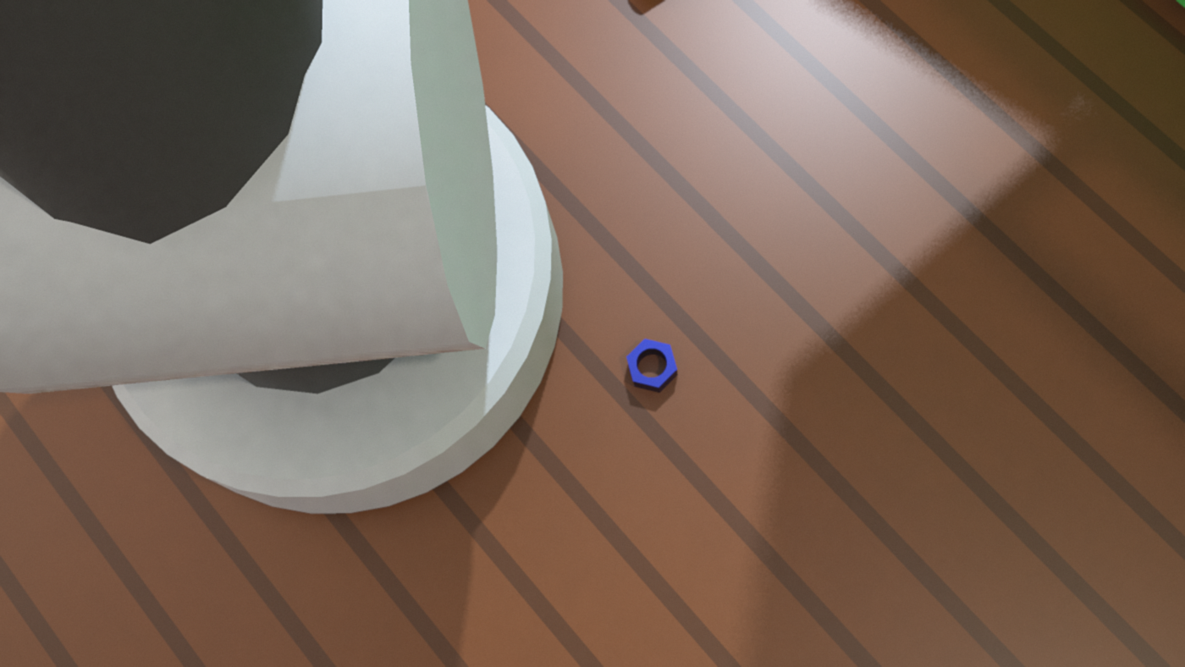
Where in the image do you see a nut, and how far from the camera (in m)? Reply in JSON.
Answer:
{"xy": [644, 351], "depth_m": 0.373}

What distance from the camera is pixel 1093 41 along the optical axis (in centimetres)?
39.3

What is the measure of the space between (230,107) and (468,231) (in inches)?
2.84

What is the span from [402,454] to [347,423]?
0.017 meters

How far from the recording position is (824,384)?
371 millimetres

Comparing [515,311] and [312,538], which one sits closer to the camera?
[515,311]

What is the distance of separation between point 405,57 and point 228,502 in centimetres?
18.3

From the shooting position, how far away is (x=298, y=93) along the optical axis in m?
0.241

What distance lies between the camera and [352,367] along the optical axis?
0.337m

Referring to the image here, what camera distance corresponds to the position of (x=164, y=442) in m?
0.349

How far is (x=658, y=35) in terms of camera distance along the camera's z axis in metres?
0.408

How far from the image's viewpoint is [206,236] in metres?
0.249

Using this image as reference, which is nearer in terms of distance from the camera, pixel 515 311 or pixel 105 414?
pixel 515 311

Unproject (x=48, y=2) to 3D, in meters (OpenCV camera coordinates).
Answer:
(-0.078, -0.047, 0.188)

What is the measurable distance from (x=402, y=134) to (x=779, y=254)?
0.551ft

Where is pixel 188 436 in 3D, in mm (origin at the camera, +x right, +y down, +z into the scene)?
(-107, 27, 347)

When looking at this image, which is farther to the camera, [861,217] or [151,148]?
[861,217]

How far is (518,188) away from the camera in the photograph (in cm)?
35.9
